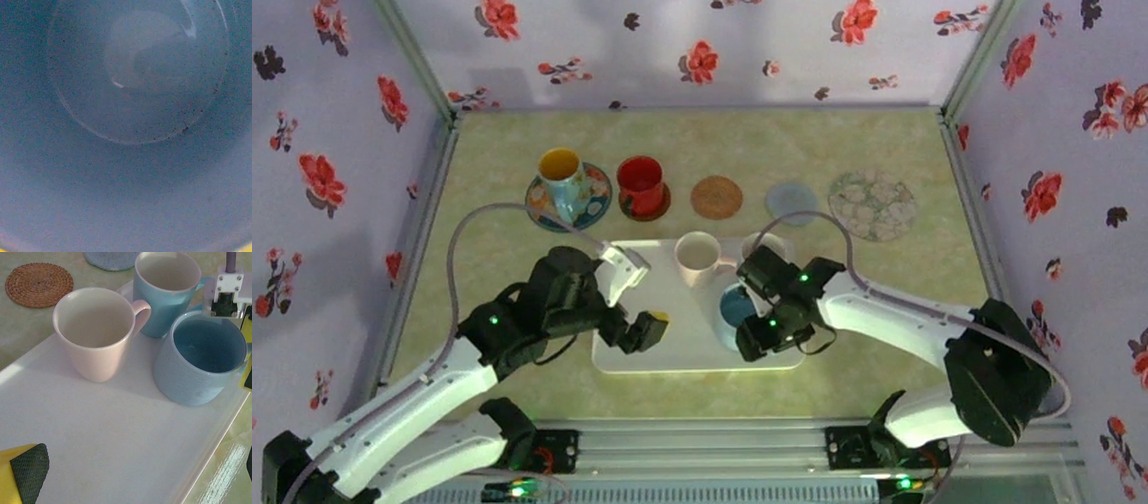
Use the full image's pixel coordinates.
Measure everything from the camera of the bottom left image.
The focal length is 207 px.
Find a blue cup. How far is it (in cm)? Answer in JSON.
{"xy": [202, 357], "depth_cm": 32.0}
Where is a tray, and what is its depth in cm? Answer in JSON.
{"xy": [107, 446], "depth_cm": 24.9}
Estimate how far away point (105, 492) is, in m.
0.23
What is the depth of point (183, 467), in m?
0.25
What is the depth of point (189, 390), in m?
0.25
